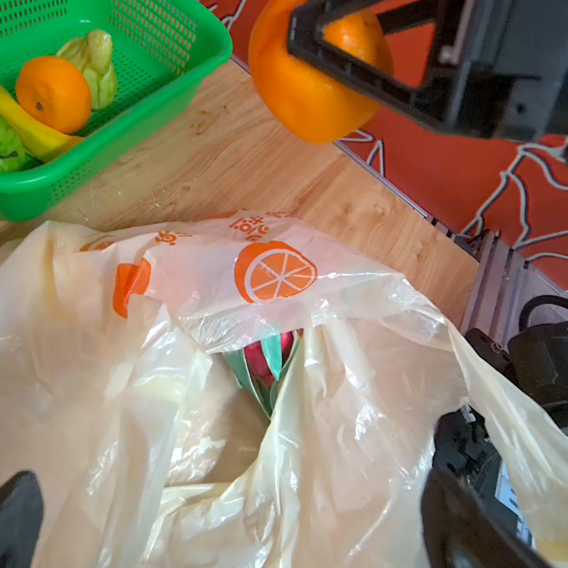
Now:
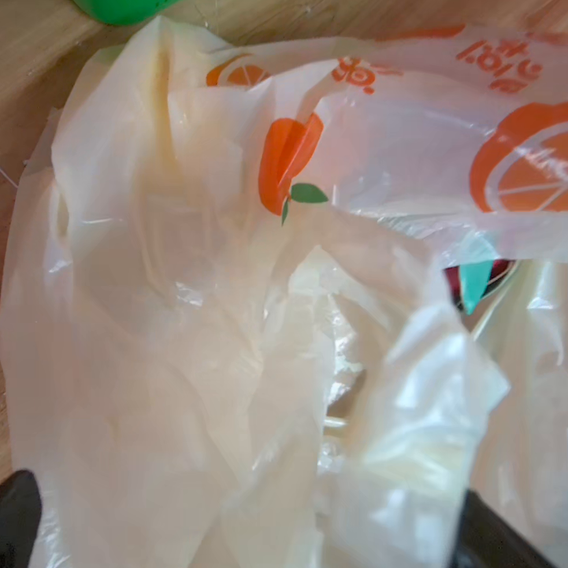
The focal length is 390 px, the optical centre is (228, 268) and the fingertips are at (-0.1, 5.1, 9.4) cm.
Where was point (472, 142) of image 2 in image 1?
[229, 265]
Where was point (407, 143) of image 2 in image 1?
[199, 270]
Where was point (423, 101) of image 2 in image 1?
[200, 247]
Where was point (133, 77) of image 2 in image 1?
[29, 255]
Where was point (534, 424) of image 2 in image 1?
[322, 440]
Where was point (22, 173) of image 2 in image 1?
out of view
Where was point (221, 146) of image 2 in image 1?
[88, 286]
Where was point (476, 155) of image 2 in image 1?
[234, 271]
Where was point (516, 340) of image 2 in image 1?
[304, 388]
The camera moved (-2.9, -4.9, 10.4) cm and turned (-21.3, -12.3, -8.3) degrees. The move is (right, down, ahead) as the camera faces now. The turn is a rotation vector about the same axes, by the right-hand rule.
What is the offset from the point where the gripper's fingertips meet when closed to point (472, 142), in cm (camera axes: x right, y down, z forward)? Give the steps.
Match in image 1: (229, 265)
Lens distortion: small
Without the rotation = (229, 265) rotated by (21.3, 12.3, 8.3) degrees = (330, 117)
Disparity in x = 330 - 472 = -142 px
Pixels from centre = 330 - 228 = 102 px
Depth = (focal length * move right - pixels from centre * move ahead) / disparity = (390 * (-2.9) - 102 * 10.4) / (-142) = (-1131 - 1060.8) / (-142) = -2191.8 / (-142) = 15.4 cm
Right of the camera ~ 9.7 cm
Down from the camera ~ -4.7 cm
From the fingertips = (right, down, depth) - fingertips = (9.7, -4.7, 15.4) - (-0.1, 5.1, 9.4) = (9.8, -9.8, 6.0) cm
Between the fingers? no
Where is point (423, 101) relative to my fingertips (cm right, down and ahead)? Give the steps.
Match in image 1: (200, 247)
Lens distortion: small
Without the rotation = (200, 247) rotated by (21.3, 12.3, 8.3) degrees = (301, 92)
Disparity in x = 301 - 423 = -122 px
Pixels from centre = 301 - 228 = 73 px
Depth = (focal length * move right - pixels from centre * move ahead) / disparity = (390 * (-2.9) - 73 * 10.4) / (-122) = (-1131 - 759.2) / (-122) = -1890.2 / (-122) = 15.5 cm
Right of the camera ~ 7.7 cm
Down from the camera ~ -6.2 cm
From the fingertips = (right, down, depth) - fingertips = (7.7, -6.2, 15.5) - (-0.1, 5.1, 9.4) = (7.8, -11.3, 6.1) cm
Between the fingers? no
